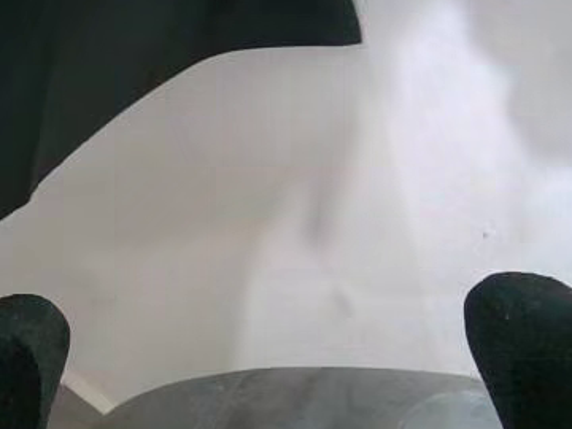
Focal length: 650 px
(1) From the viewpoint of this shot, is the surface at (466, 75) under 20 cm away? Write 1 for yes and 0 for no.
Solution: 0
(2) From the viewpoint of this shot, is the surface at (318, 313) under 70 cm away? Write 1 for yes and 0 for no.
Solution: 1
(3) From the viewpoint of this shot, is the surface at (27, 405) under 4 cm away? Write 1 for yes and 0 for no.
Solution: 0
(4) From the viewpoint of this shot, is the surface at (480, 221) under 30 cm away? Write 1 for yes and 0 for no.
Solution: 0
(5) From the viewpoint of this shot, is the surface at (329, 248) under 30 cm away? Write 1 for yes and 0 for no.
Solution: 0
(6) From the viewpoint of this shot, is the surface at (345, 43) under 80 cm away? Write 1 for yes and 0 for no.
Solution: 1
